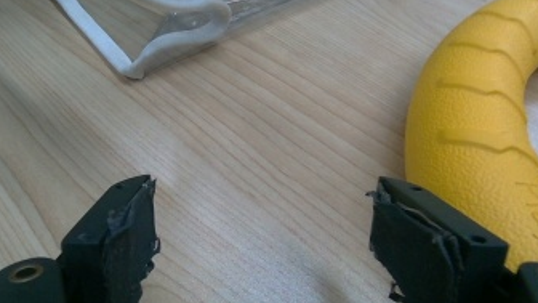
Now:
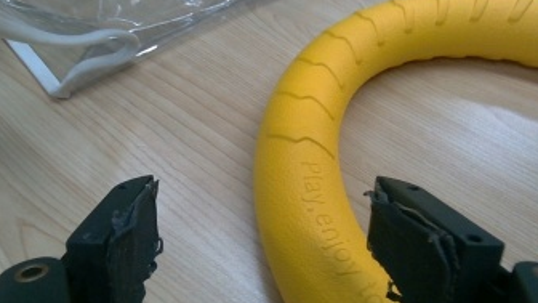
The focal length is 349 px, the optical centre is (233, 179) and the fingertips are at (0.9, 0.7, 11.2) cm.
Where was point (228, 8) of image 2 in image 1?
out of view
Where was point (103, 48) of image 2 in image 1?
[178, 24]
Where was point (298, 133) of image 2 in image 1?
[499, 141]
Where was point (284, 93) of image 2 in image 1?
[453, 86]
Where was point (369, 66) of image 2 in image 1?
out of view
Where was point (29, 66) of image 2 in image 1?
[92, 39]
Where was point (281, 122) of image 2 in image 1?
[463, 124]
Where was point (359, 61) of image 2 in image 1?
[534, 52]
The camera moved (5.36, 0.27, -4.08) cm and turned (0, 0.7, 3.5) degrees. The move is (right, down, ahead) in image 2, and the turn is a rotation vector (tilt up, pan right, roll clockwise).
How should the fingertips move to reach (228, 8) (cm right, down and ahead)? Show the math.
Match in image 1: out of view, so can't triangulate
Depth by eye ~ 28.5 cm
Right of the camera = (x - centre x) * depth / focal length = (228 - 233) * 28.5 / 349 = -0.4 cm
Down from the camera = (y - centre y) * depth / focal length = (8 - 179) * 28.5 / 349 = -14.0 cm
Offset = (right, down, depth) - fingertips = (-0.4, -14.0, 28.5) - (0.9, 0.7, 11.2) = (-1.3, -14.7, 17.3) cm
Would the fingertips close on that exact spot? no
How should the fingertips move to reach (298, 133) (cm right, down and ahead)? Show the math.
Match in image 1: (499, 141)
Lens distortion: small
Corrected for the turn = (499, 141) rotated by (0, -0.7, -3.5) degrees = (490, 125)
Disparity in x = 490 - 298 = 192 px
Pixels from centre = 490 - 233 = 257 px
Depth = (focal length * move right - pixels from centre * move ahead) / disparity = (349 * 5.36 - 257 * (-4.08)) / 192 = (1870.64 - (-1048.56)) / 192 = 2919.2 / 192 = 15.2 cm
Right of the camera = (x - centre x) * depth / focal length = (298 - 233) * 15.2 / 349 = 2.8 cm
Down from the camera = (y - centre y) * depth / focal length = (133 - 179) * 15.2 / 349 = -2.0 cm
Offset = (right, down, depth) - fingertips = (2.8, -2.0, 15.2) - (0.9, 0.7, 11.2) = (1.9, -2.7, 4.0) cm
Would the fingertips close on that exact spot? no
